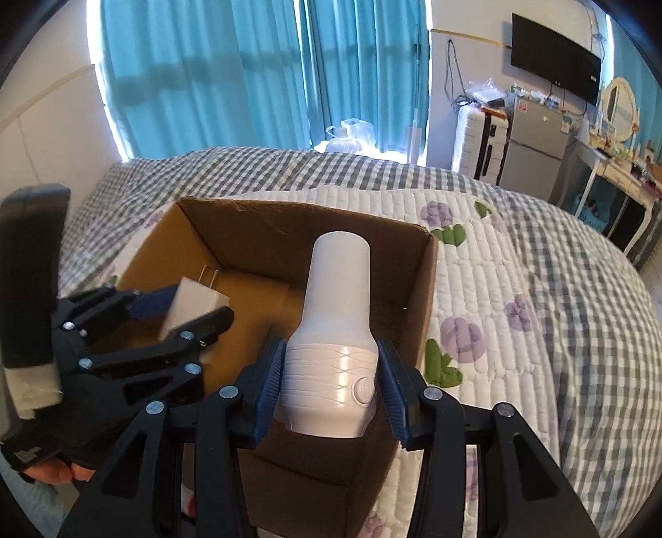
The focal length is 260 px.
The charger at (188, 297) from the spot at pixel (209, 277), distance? About 10.3 cm.
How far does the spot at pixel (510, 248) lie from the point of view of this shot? About 24.9 cm.
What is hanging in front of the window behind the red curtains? The curtains are blue, not red.
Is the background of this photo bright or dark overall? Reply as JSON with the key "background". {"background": "bright"}
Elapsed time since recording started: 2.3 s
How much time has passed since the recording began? 2.3 s
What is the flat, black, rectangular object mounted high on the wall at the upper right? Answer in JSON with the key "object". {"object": "television"}
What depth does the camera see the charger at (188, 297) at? About 16.0 cm.
